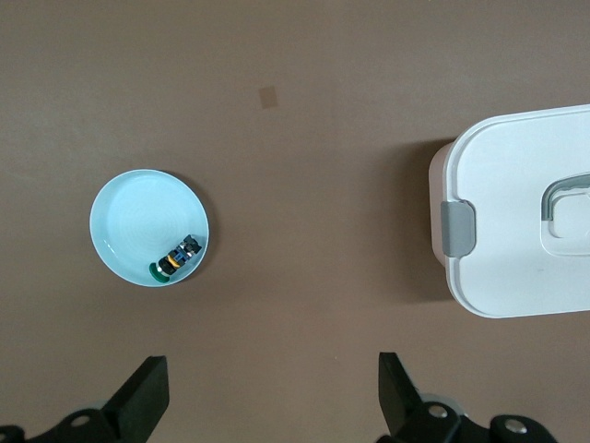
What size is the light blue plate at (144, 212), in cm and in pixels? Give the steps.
True size ≈ 18.5 cm
Opposite edges: (90, 228), (208, 228)
Apparent size = 208 - 90 = 118 px
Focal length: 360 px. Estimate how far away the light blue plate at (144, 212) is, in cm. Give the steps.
Distance from the camera = focal length · true size / apparent size = 360 · 18.5 / 118 = 56.4 cm
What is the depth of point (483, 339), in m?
0.596
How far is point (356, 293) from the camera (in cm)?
58.5
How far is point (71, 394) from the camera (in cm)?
62.6
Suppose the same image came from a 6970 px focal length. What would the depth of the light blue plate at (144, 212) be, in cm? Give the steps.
Distance from the camera = focal length · true size / apparent size = 6970 · 18.5 / 118 = 1092.8 cm
